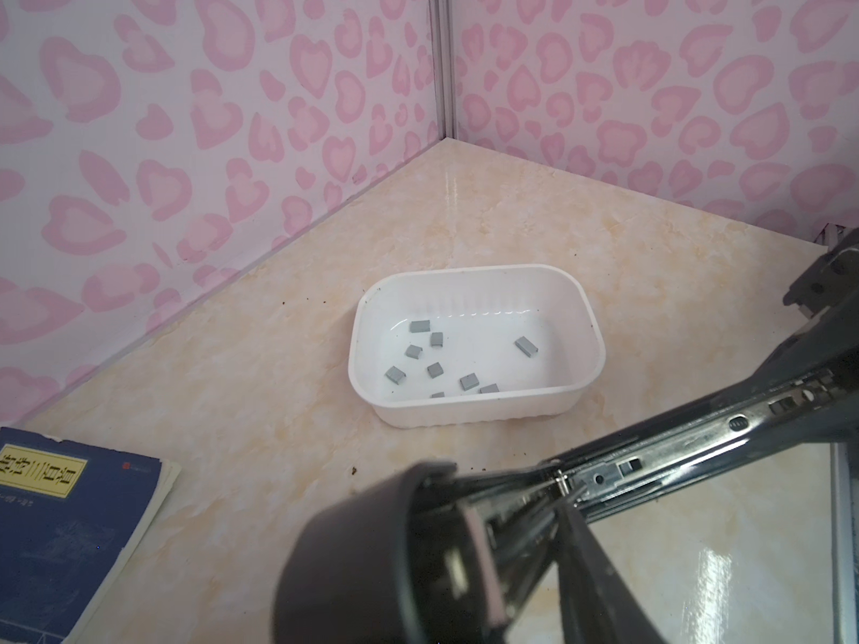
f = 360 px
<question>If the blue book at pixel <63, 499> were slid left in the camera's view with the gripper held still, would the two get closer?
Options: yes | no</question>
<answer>no</answer>
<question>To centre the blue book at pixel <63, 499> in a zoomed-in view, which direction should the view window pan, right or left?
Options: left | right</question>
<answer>left</answer>
